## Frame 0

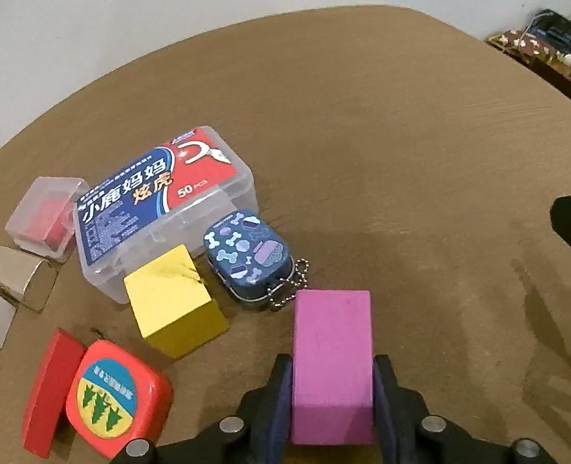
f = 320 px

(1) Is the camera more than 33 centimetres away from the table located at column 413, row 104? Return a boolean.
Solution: False
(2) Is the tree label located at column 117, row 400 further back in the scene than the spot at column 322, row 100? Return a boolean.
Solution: False
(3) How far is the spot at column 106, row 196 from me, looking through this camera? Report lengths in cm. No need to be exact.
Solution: 14
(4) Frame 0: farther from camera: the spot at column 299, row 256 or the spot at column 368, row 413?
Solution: spot at column 299, row 256
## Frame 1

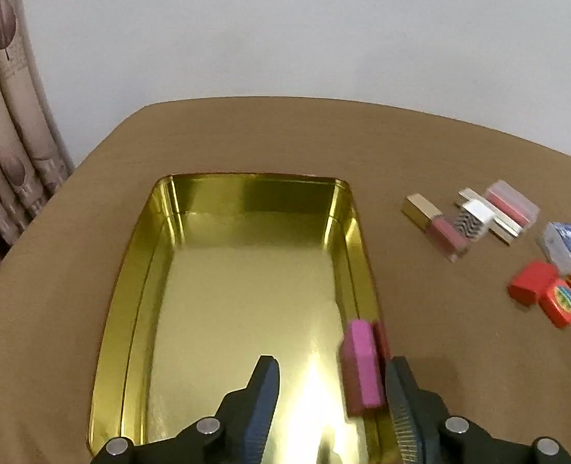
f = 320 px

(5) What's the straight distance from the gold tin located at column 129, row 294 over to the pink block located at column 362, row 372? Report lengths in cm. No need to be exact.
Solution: 18
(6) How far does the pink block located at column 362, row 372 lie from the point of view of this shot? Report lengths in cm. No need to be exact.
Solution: 17
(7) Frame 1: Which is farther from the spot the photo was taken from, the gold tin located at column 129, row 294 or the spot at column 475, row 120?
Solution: spot at column 475, row 120
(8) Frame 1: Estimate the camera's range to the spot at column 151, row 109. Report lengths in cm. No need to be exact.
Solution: 55
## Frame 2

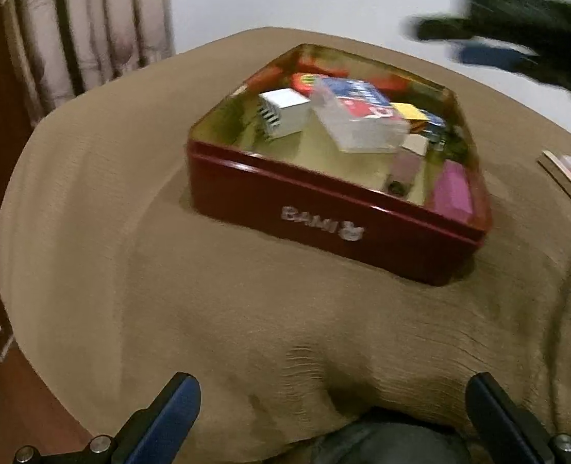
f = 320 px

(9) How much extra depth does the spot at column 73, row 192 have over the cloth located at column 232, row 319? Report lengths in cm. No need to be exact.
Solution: 6
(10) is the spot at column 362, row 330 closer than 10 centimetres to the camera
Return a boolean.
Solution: False
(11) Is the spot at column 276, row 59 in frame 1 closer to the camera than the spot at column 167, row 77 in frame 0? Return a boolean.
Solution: False
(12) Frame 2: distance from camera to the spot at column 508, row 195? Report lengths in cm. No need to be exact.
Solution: 26
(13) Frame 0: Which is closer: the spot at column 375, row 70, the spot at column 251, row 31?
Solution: spot at column 375, row 70
